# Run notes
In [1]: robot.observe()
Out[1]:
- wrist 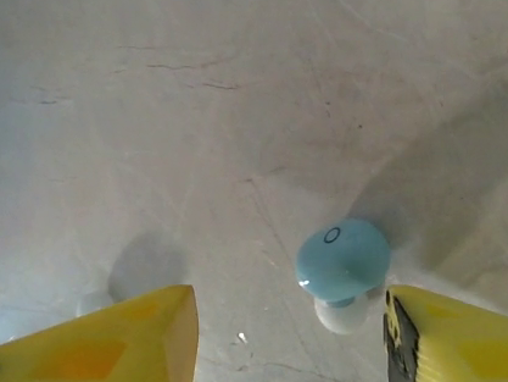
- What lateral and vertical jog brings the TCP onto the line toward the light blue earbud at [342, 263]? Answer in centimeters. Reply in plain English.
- Needs 1.1 cm right and 0.5 cm up to point at the light blue earbud at [342, 263].
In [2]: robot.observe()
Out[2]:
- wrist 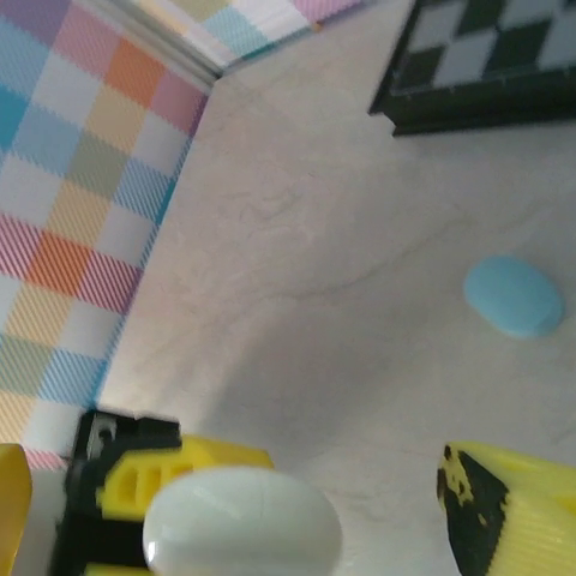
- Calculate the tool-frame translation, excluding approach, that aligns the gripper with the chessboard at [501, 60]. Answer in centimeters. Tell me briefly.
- Move the gripper 19.7 cm right and 7.2 cm up.
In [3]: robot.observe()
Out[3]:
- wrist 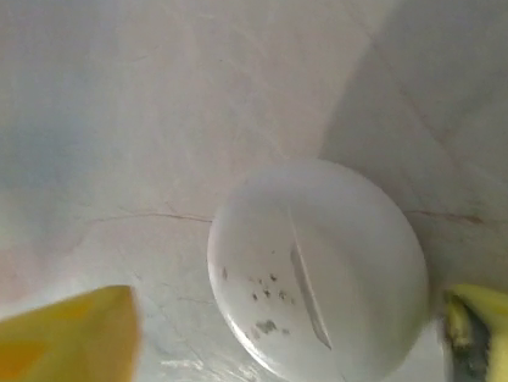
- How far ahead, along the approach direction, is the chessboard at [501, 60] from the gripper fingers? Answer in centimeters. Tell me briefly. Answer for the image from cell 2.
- About 30.9 cm, forward only.
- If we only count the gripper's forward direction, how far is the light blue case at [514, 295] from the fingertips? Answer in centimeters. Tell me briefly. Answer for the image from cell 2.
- Something like 19.5 cm.
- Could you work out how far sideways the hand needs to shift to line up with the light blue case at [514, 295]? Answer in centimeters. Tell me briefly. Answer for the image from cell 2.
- About 17.9 cm right, I think.
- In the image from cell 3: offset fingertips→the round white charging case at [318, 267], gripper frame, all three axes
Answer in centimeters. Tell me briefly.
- 0.5 cm right, 1.3 cm up and 0.2 cm back, gripper frame.
